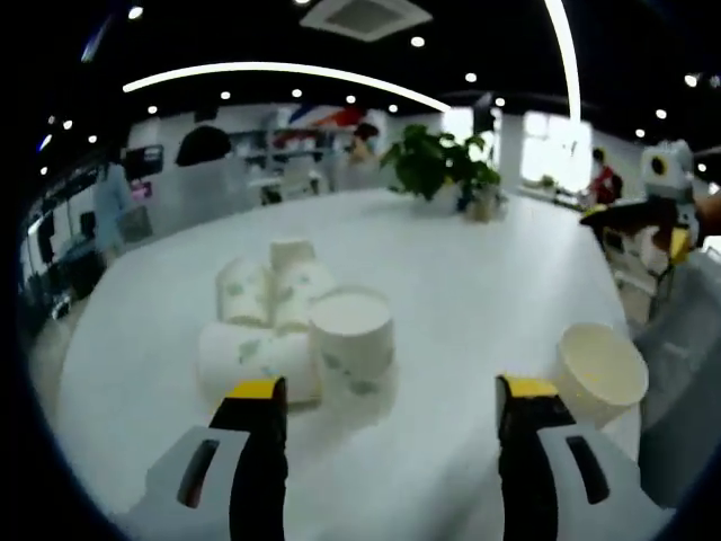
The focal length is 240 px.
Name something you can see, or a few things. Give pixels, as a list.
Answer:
- lone upright cup (599,370)

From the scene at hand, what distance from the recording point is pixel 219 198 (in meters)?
0.777

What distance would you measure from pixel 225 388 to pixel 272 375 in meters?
0.037

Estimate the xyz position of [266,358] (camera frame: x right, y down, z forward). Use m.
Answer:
(-0.079, 0.054, 0.139)

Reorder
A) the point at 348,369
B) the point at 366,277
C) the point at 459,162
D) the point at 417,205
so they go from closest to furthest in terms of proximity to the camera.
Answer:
the point at 348,369, the point at 366,277, the point at 459,162, the point at 417,205

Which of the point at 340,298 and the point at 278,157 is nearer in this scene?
the point at 340,298

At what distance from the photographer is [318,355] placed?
0.142m

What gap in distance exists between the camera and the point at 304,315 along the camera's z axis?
189 mm

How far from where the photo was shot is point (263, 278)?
232 millimetres

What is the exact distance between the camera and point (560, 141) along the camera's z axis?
3.417 meters

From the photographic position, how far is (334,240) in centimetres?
51.3

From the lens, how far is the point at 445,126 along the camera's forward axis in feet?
16.084

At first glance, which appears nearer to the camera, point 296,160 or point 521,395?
point 521,395

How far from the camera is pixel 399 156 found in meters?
0.692

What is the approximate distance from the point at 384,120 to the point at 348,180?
5.370 metres

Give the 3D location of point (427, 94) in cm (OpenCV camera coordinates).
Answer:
(96.8, -420.8, 428.8)

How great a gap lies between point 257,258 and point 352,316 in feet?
1.214

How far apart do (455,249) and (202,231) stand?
0.798m
